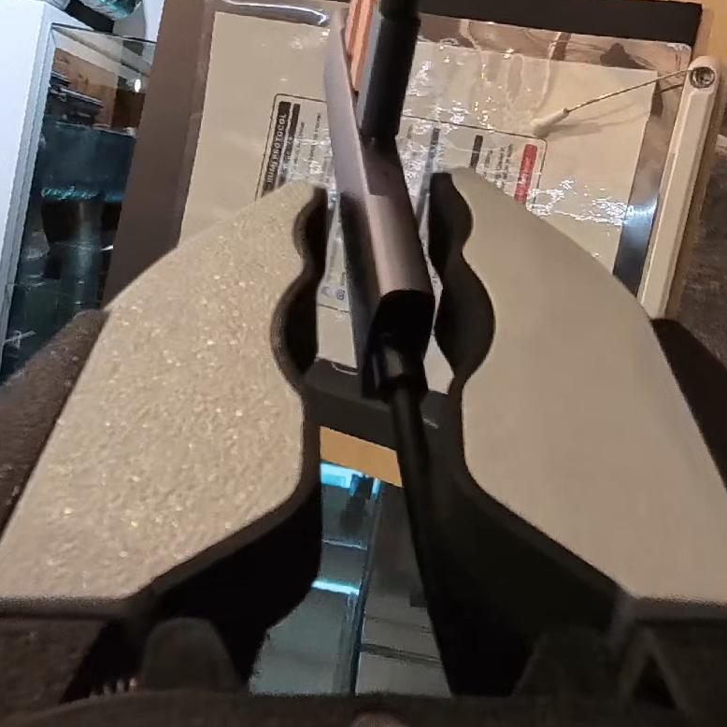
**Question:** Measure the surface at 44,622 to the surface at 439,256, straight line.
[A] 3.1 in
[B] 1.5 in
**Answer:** A

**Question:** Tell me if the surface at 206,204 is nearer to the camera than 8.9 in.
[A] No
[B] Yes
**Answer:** A

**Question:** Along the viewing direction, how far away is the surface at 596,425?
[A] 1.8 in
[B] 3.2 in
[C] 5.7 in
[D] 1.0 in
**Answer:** B

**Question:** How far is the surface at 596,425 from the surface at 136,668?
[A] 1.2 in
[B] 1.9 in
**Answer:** B

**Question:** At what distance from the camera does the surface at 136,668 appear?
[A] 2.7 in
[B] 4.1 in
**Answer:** A

